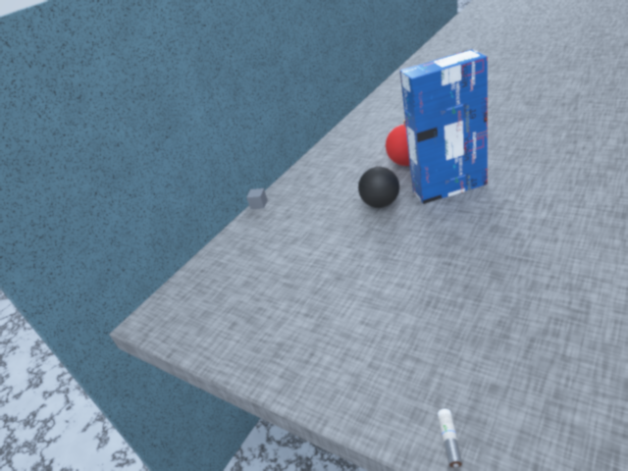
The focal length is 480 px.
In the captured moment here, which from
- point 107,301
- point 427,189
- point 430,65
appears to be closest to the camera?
point 430,65

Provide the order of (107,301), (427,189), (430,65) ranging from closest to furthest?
1. (430,65)
2. (427,189)
3. (107,301)

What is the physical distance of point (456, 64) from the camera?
1.806ft

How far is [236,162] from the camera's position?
1040mm

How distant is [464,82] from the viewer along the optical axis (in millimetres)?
562

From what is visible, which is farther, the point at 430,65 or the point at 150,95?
the point at 150,95

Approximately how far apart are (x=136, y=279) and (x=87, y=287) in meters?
0.095

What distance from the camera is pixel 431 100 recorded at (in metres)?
0.565

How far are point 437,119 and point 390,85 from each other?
47.1 cm

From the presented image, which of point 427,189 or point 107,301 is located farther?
point 107,301

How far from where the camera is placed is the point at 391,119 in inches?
34.79

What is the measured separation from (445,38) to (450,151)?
70.8cm

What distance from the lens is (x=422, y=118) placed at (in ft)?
1.888

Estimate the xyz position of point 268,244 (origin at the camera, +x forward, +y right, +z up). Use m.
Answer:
(0.650, -0.062, -0.013)

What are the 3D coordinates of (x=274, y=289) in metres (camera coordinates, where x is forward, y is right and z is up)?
(0.573, -0.048, -0.065)

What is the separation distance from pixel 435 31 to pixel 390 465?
5.813 ft

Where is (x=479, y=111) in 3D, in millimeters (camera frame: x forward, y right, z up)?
(587, 203, 153)

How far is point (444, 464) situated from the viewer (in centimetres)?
36.9

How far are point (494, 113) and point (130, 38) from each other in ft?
2.033

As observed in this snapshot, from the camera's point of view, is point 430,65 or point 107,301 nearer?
point 430,65

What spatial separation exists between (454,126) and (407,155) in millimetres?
119

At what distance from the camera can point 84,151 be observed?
751mm

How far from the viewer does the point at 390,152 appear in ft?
2.354
